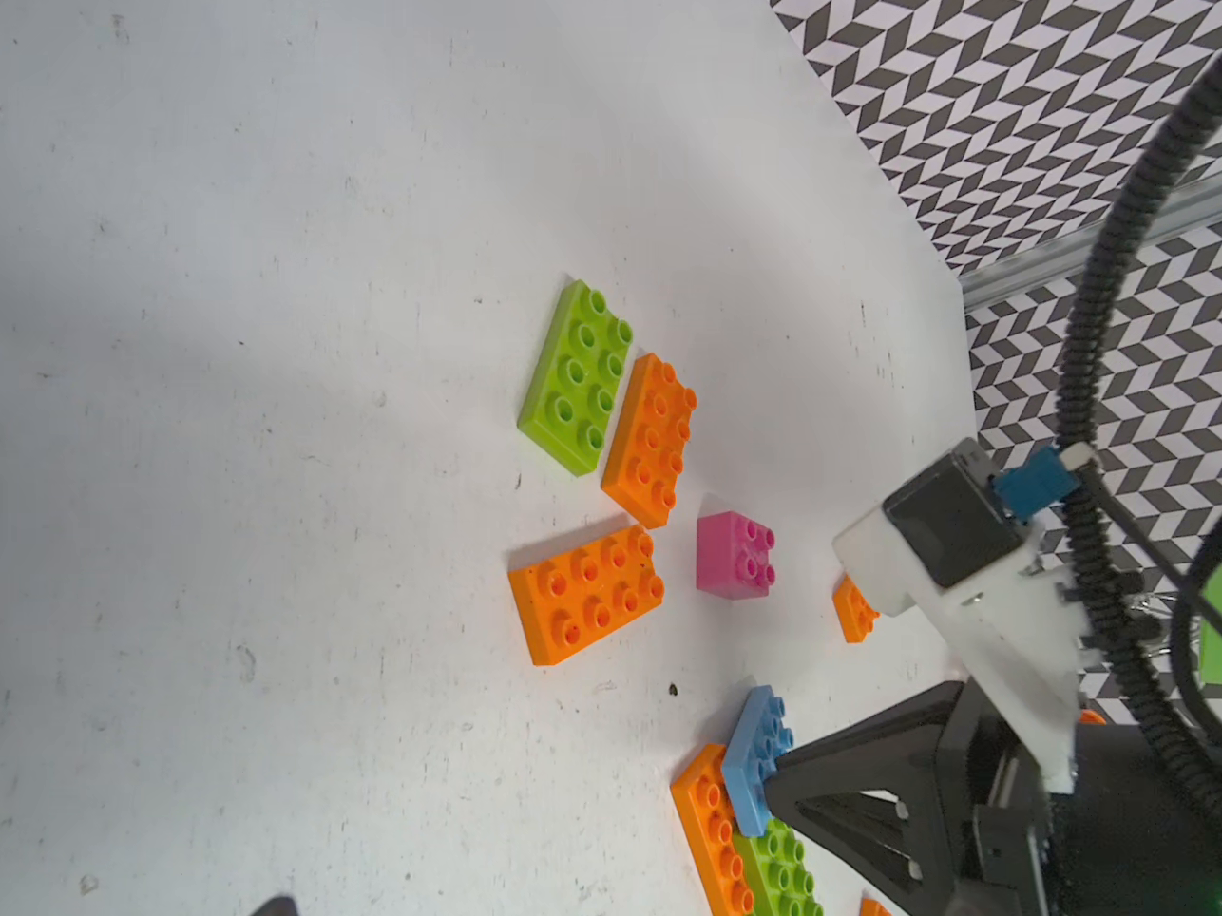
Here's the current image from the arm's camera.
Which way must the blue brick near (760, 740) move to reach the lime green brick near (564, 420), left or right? Left
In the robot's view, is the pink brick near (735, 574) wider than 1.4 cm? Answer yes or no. Yes
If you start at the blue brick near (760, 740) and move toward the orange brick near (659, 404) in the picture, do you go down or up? Up
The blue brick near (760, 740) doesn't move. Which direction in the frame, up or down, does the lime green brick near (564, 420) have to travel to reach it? Down
